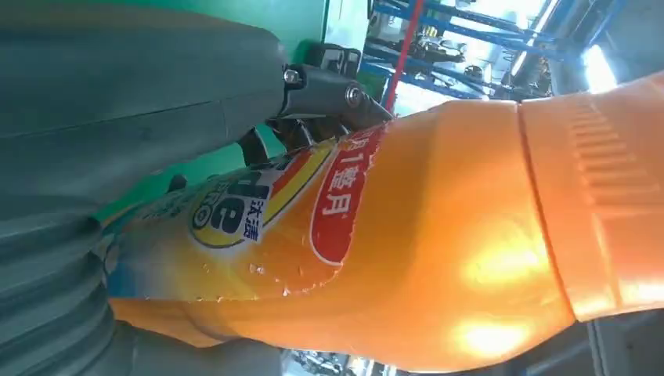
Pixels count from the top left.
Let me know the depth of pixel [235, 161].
62.1 centimetres.
